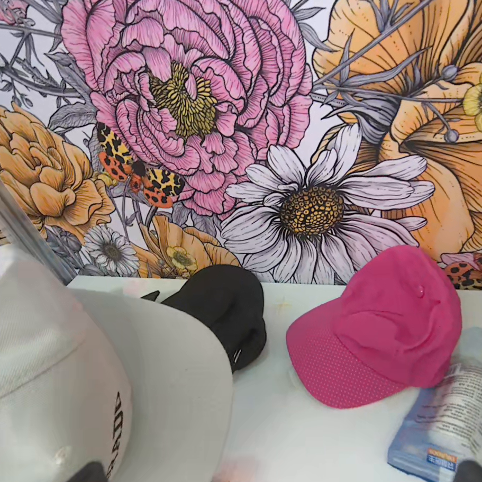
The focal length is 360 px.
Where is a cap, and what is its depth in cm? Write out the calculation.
Position in the image: (371, 343)
Opposite edges: (312, 395), (451, 284)
Size in pixels = √((451 - 312)² + (395 - 284)²) = 178 px
True size ≈ 20.1 cm
Depth = focal length · true size / size in pixels = 360 · 20.1 / 178 = 40.7 cm
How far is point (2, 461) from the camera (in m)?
0.150
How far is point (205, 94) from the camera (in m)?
0.462
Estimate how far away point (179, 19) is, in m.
0.416
